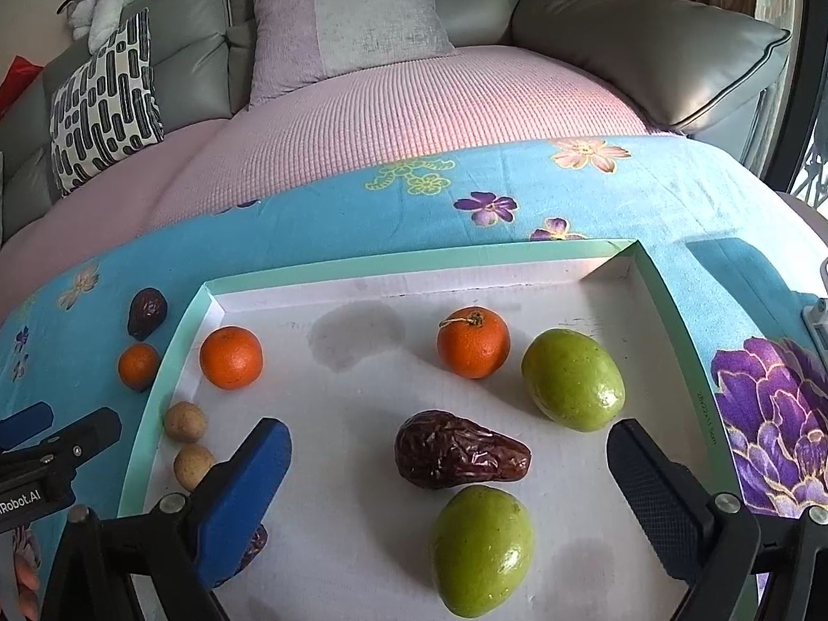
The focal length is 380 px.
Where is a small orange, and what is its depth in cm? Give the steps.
Pixel: (473, 338)
Endpoints: (437, 342), (510, 342)
Apparent size = 510 - 437 = 73 px
Real size ~ 3.5 cm
Distance = focal length * real size / apparent size = 380 * 3.5 / 73 = 18.2 cm
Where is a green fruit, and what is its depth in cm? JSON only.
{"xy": [484, 533], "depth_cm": 11.5}
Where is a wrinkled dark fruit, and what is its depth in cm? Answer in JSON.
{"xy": [442, 449], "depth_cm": 14.3}
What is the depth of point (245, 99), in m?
0.743
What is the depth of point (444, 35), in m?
0.589
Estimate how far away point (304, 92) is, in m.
0.564
